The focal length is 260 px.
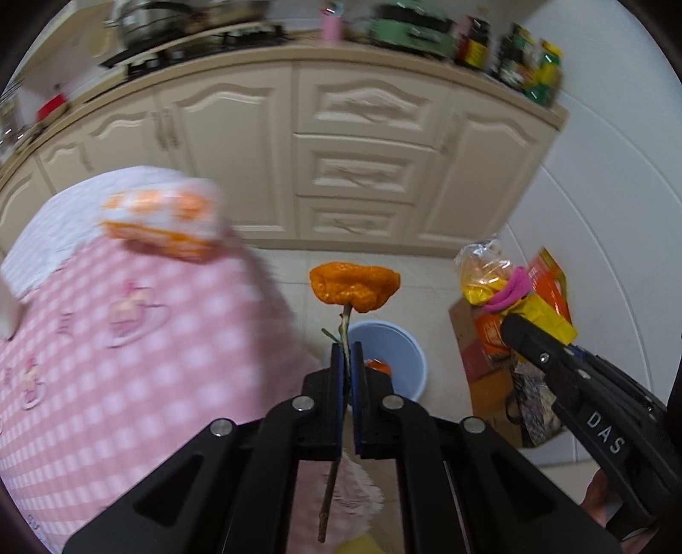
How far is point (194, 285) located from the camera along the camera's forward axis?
154 mm

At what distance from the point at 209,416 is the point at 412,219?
926 millimetres

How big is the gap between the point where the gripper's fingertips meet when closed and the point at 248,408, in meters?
0.058

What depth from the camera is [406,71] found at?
47.2cm

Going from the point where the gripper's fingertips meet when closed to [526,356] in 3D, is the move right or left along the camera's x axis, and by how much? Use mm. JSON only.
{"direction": "right", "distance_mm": 99}

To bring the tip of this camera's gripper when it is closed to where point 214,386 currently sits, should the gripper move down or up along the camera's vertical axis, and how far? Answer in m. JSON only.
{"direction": "down", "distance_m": 0.020}

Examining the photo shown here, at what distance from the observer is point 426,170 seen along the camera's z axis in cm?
73.8

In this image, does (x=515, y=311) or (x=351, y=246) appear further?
(x=351, y=246)

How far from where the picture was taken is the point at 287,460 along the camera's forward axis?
0.054 metres

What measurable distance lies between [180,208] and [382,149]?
2.200ft

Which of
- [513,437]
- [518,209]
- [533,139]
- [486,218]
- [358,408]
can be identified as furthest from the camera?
[486,218]

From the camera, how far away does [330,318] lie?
940 mm

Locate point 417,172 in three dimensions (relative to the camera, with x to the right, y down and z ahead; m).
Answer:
(0.232, -0.351, 0.743)

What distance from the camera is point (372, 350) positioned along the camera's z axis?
76.6 centimetres

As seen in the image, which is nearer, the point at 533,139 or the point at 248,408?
the point at 248,408

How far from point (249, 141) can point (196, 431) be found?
747mm

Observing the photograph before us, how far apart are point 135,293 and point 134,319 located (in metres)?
0.022

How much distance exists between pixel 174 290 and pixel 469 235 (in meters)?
1.074

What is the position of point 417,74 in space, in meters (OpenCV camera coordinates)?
(0.183, -0.521, 0.476)

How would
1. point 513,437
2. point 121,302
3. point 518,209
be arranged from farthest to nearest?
point 518,209 > point 513,437 > point 121,302

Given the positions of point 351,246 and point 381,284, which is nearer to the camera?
point 381,284

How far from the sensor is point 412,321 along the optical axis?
963mm

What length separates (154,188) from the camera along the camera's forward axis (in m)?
0.140

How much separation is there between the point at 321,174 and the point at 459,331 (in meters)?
0.722

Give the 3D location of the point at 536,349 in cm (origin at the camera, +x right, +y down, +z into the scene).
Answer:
(9.9, 3.3, 10.5)

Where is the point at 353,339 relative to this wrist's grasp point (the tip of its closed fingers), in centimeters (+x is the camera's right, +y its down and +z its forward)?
(2.8, 11.0, 55.5)

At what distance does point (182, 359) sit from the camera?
0.127m
